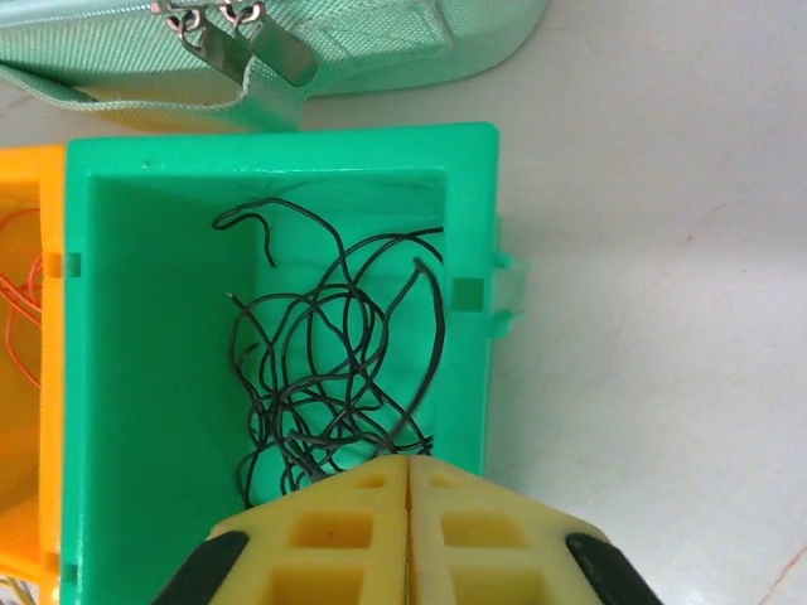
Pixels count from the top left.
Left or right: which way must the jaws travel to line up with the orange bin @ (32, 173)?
Left for the orange bin.
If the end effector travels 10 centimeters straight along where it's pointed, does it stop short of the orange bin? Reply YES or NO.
NO
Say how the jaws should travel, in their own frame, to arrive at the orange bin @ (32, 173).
Shift 11.0 centimeters to the left, 4.2 centimeters up and 7.5 centimeters forward.
